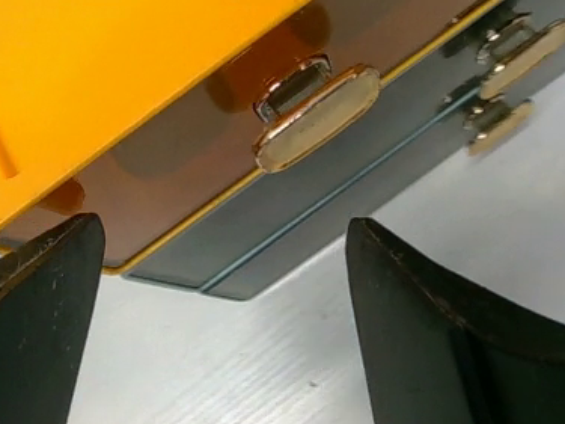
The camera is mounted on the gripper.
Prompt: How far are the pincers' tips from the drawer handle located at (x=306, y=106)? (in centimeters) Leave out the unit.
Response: 3.7

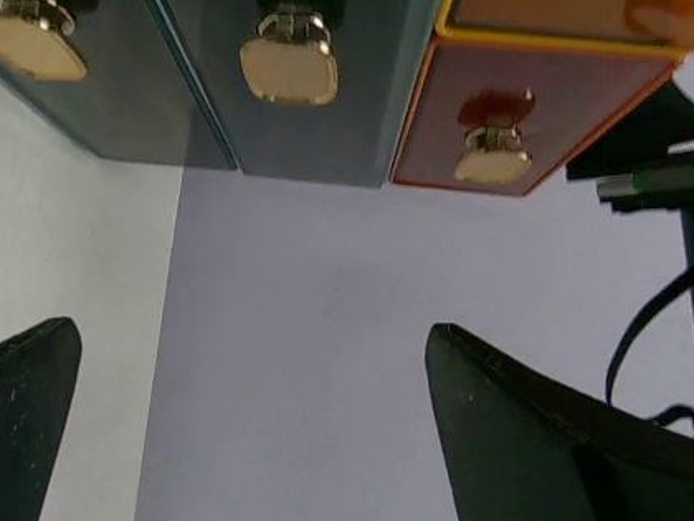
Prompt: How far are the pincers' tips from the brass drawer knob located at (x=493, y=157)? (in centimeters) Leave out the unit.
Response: 15.5

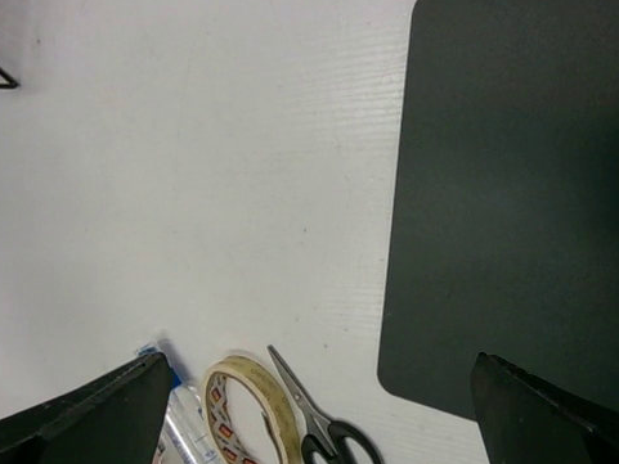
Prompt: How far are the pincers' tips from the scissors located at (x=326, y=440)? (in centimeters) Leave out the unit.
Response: 21.0

